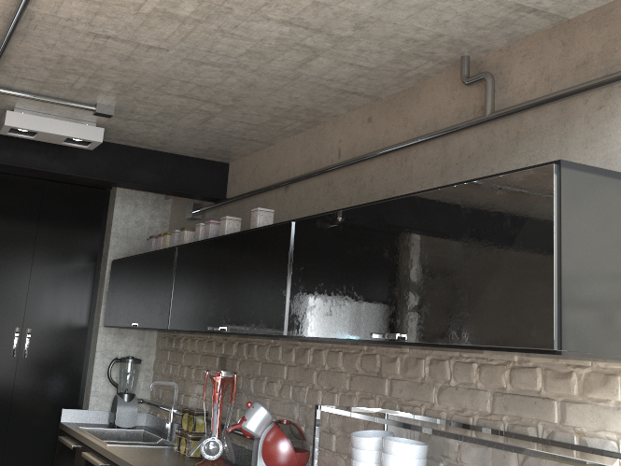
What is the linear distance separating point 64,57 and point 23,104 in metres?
0.81

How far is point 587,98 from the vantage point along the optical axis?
7.63 feet

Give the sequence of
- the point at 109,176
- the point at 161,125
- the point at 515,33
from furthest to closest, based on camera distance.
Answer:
the point at 109,176 → the point at 161,125 → the point at 515,33

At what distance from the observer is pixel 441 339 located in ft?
7.09

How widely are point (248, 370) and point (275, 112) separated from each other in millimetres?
1301

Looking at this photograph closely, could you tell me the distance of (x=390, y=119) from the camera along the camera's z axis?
3.23m

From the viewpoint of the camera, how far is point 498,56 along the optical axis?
269 cm

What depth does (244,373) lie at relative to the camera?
4.17 meters

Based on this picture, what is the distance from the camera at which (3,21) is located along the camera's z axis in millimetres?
2700

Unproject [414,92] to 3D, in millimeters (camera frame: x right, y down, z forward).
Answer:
(390, -526, 3100)

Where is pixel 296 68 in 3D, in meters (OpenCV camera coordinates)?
(-0.05, -0.60, 3.00)

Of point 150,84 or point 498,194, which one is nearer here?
point 498,194

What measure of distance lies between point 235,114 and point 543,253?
2.07 meters

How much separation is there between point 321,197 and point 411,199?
1.33m

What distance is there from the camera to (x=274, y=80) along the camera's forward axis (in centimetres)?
316

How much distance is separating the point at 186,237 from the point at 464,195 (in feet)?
7.80

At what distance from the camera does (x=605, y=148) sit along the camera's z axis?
2.25 m

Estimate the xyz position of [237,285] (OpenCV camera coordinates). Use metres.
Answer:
(-0.30, 0.21, 3.38)

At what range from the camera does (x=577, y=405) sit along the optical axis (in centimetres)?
226

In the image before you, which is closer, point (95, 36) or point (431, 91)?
point (95, 36)

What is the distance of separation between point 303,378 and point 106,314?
2.02 m

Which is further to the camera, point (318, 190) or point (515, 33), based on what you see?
point (318, 190)

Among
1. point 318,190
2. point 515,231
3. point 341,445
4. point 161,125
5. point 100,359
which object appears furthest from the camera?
point 100,359
